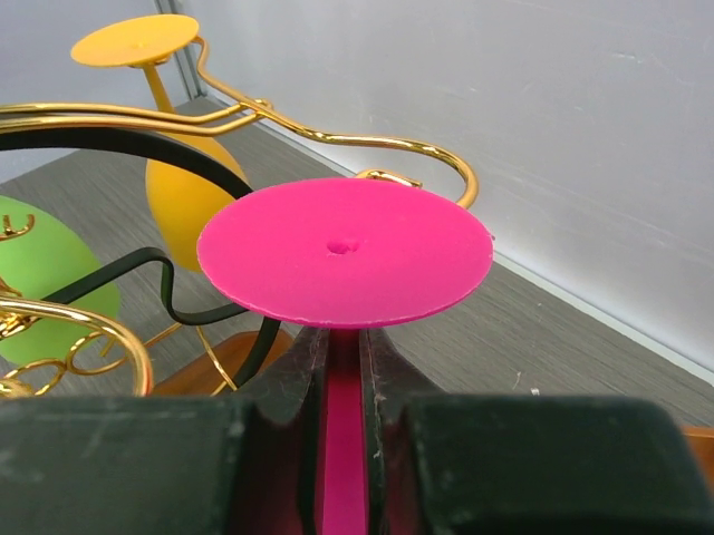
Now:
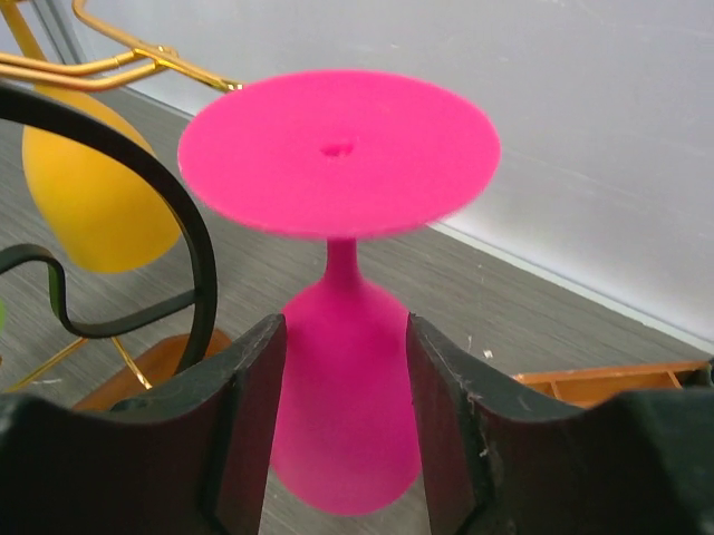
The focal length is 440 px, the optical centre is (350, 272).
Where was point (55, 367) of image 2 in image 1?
[150, 348]
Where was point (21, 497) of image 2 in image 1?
on the gripper
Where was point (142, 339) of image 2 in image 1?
[218, 331]
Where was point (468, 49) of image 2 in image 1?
[543, 97]
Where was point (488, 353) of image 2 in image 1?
[535, 391]
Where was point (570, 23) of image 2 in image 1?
[646, 80]
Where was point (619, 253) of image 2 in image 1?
[691, 308]
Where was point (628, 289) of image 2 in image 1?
[699, 346]
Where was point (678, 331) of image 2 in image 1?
out of view
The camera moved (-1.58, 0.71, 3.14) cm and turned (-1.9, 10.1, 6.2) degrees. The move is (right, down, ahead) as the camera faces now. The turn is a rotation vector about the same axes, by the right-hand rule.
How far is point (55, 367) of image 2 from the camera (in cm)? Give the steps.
In image 1: (150, 348)
Lens distortion: small
With the camera's turn undone = (150, 348) rotated by (1.9, -10.1, -6.2) degrees = (59, 368)
Parallax in x = 59 − 55 = 4 px, too small to triangulate
Depth ≈ 35.3 cm
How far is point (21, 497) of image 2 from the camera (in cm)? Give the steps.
In image 1: it moves with the camera, so can't triangulate
Depth ≈ 3.7 cm
